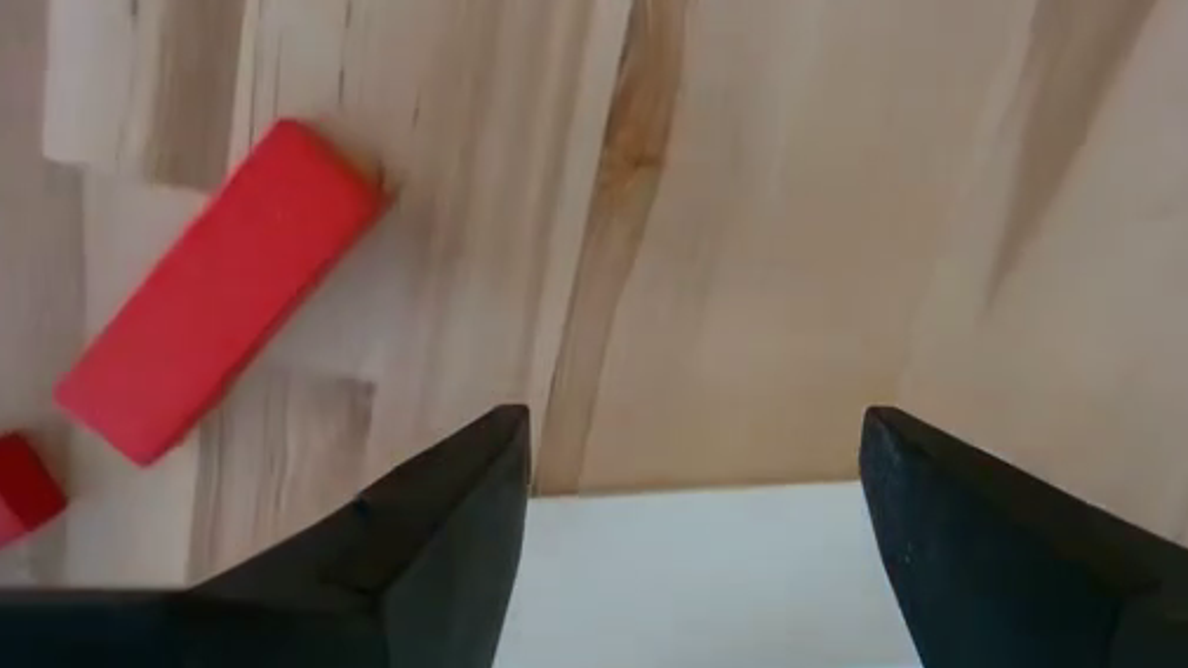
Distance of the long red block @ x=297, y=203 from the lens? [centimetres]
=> 16.9 cm.
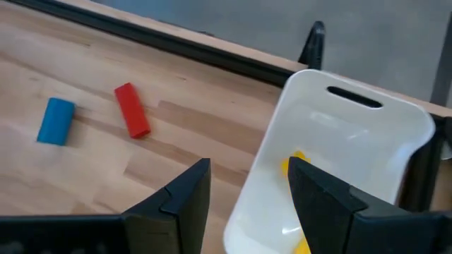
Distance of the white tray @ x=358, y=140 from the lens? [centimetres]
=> 29.0 cm.
